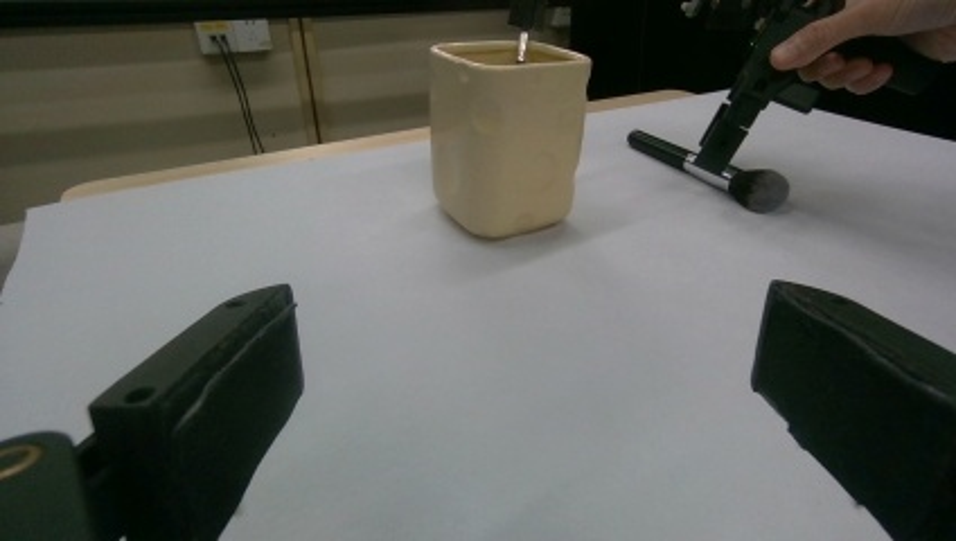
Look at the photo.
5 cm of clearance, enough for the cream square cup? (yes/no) No.
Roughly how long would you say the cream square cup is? 13.4 cm.
